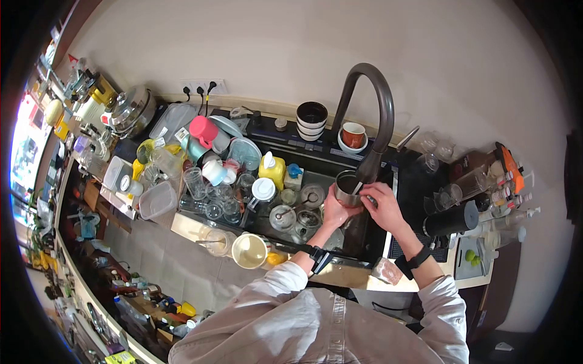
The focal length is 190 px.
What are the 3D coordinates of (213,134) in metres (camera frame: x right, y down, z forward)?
(-0.271, -0.141, 0.567)

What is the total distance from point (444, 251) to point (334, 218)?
0.50m

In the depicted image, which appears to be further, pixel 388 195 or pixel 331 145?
pixel 331 145

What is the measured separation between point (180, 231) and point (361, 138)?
2.182ft

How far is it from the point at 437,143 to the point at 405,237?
38.4 cm

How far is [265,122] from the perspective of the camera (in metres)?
0.63

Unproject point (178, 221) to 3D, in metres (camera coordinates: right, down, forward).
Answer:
(-0.398, 0.152, 0.533)

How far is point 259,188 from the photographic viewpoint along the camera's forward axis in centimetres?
56.6

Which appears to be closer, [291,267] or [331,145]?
[291,267]

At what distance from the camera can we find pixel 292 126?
64.9 centimetres

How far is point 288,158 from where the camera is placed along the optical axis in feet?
2.42

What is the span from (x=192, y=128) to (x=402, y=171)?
29.98 inches

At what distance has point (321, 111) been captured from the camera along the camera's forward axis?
1.736 ft

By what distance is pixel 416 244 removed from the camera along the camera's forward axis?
0.34 meters

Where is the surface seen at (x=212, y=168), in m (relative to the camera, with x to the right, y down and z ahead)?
(-0.243, -0.027, 0.509)

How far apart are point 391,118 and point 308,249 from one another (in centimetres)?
33.3

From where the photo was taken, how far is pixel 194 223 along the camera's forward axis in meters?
0.53

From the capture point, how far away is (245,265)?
1.529 ft

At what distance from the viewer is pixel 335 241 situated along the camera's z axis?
0.72m

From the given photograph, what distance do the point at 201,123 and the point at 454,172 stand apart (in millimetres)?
961
